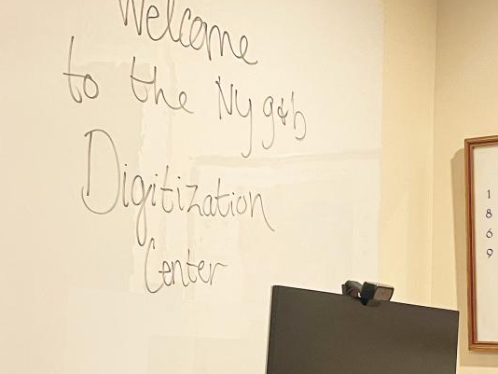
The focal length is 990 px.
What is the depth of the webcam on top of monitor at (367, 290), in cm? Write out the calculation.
Endpoints: (341, 289), (392, 297)
True size: about 9.6 cm
Size in pixels = sqrt((392 - 341)^2 + (297 - 289)^2) = 52 px
Depth = focal length * true size / size in pixels = 990 * 9.6 / 52 = 182.8 cm
